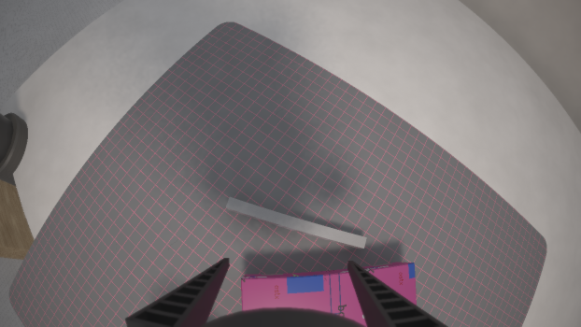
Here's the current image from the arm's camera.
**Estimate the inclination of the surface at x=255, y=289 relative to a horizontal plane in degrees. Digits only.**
0

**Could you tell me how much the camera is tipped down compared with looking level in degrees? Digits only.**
71

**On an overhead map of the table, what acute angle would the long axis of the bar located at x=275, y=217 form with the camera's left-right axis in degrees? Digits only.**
16

